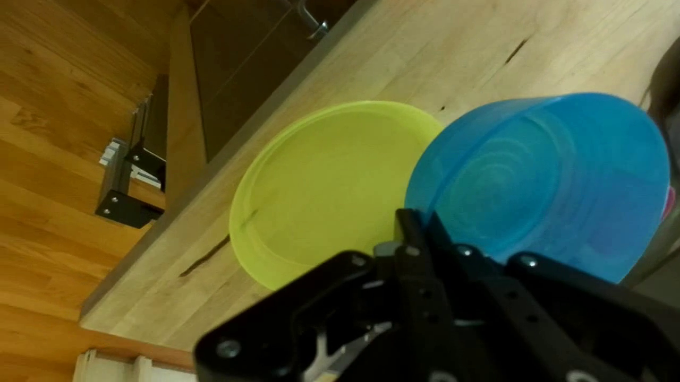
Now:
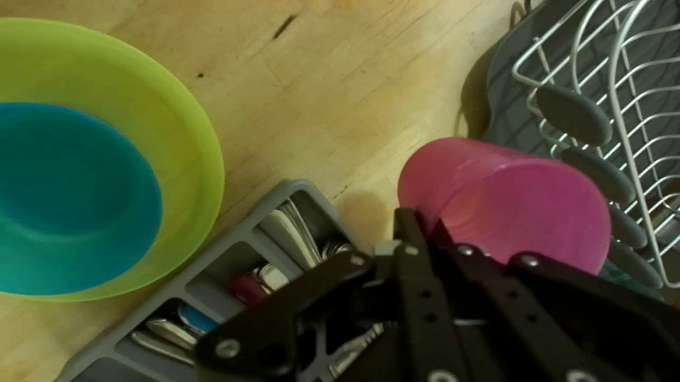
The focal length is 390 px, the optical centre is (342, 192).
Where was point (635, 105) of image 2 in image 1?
out of view
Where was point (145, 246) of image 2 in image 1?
hidden
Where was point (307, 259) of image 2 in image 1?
hidden
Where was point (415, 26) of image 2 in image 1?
[628, 21]
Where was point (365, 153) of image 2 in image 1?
hidden
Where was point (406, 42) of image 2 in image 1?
[617, 38]
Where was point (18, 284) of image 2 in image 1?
hidden
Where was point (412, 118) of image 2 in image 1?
hidden
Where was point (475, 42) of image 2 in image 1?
out of view
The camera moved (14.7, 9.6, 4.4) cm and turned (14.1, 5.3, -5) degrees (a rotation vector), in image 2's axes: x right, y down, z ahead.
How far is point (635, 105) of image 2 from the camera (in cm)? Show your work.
Same point in image 1: out of view, so can't triangulate
Estimated depth ≈ 36.3 cm
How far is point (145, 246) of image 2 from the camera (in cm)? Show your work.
Same point in image 1: hidden, so can't triangulate
Estimated depth ≈ 24.8 cm
